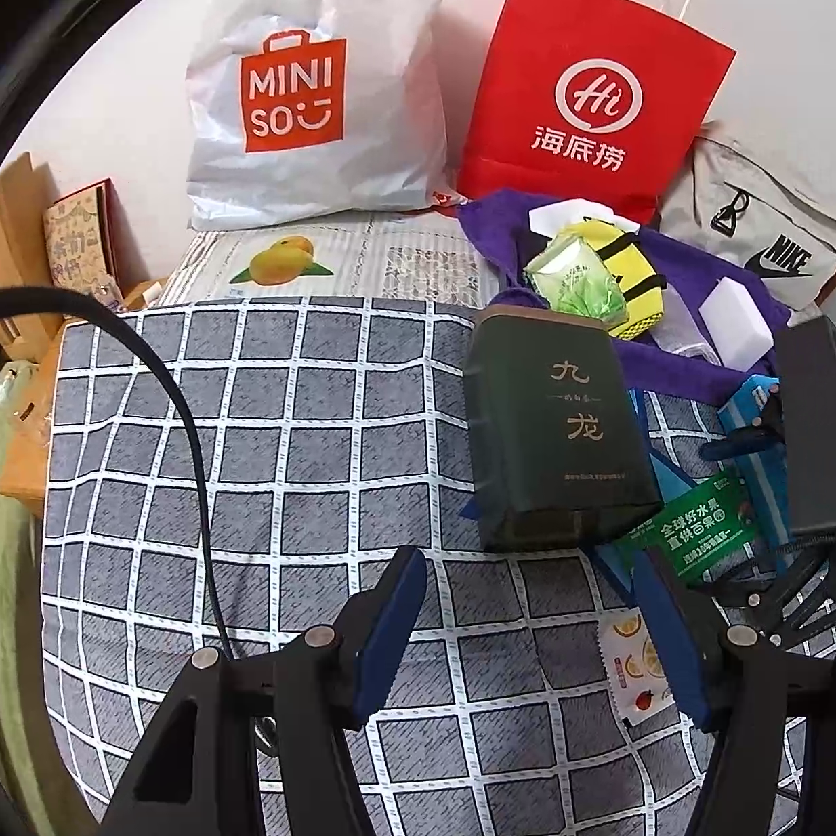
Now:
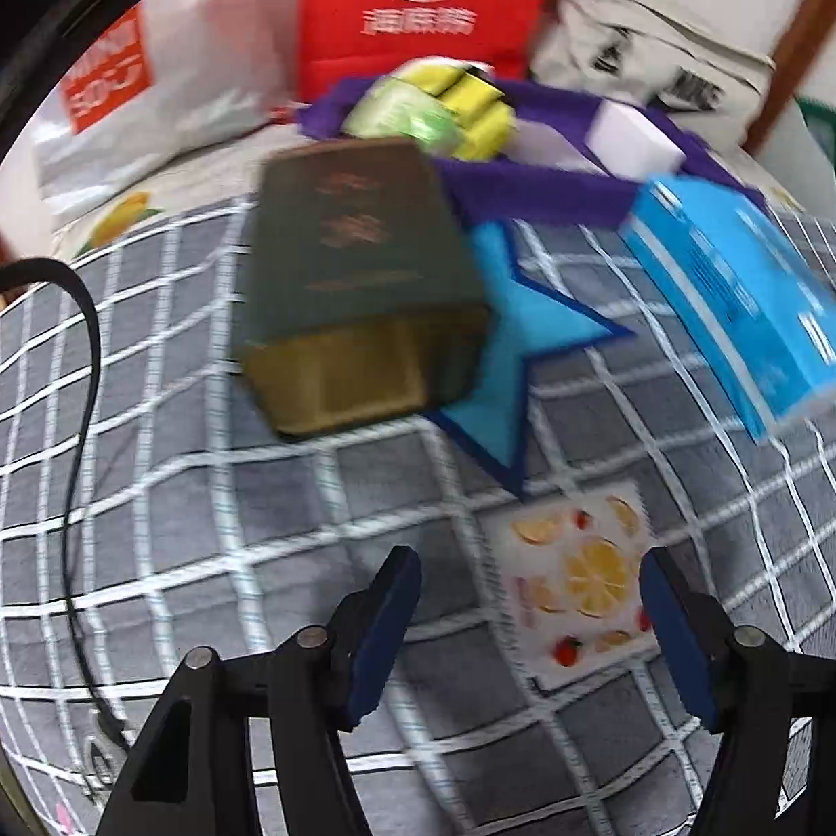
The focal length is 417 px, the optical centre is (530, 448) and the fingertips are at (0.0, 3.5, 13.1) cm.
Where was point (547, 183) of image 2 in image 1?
[679, 369]
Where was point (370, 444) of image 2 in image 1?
[541, 561]
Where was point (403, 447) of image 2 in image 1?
[566, 568]
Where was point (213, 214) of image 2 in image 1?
[407, 315]
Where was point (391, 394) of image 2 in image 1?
[561, 531]
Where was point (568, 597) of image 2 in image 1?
[645, 666]
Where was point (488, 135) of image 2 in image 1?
[642, 311]
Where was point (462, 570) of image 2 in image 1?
[597, 655]
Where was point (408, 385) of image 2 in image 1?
[573, 526]
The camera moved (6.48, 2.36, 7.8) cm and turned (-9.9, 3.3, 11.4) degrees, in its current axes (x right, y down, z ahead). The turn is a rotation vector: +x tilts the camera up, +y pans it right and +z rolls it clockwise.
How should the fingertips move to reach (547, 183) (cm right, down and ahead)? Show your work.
Same point in image 1: (679, 369)
Lens distortion: too large to triangulate
Depth ≈ 20.1 cm
Right of the camera ≈ 1.0 cm
Down from the camera ≈ -14.9 cm
From the fingertips = (right, down, depth) - fingertips = (1.0, -14.9, 20.1) - (0.0, 3.5, 13.1) = (1.0, -18.4, 7.0) cm
Would the fingertips close on that exact spot? no
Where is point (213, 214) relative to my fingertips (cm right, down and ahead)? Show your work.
Same point in image 1: (407, 315)
Lens distortion: too large to triangulate
Depth ≈ 15.8 cm
Right of the camera ≈ -18.2 cm
Down from the camera ≈ -13.4 cm
From the fingertips = (right, down, depth) - fingertips = (-18.2, -13.4, 15.8) - (0.0, 3.5, 13.1) = (-18.2, -16.9, 2.7) cm
Would the fingertips close on that exact spot? no
